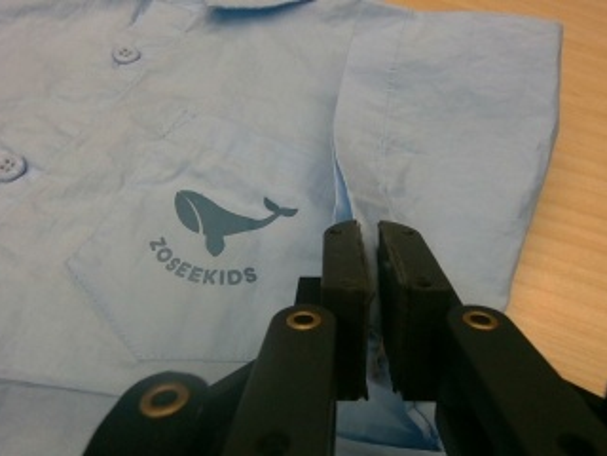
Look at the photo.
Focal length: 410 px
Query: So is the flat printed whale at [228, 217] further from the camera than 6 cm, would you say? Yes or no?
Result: Yes.
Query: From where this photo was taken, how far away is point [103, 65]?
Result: 19.5 cm.
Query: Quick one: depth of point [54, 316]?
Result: 13.8 cm.
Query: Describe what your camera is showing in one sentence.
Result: A black gripper is positioned over a light blue short-sleeved shirt with a whale print, lying on a light wood-toned surface.
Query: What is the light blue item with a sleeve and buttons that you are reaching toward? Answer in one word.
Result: Shirt
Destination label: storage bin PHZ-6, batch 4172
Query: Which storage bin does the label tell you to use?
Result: Bin PHZ-6
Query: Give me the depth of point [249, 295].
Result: 14.3 cm.
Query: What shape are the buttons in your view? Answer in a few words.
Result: Round
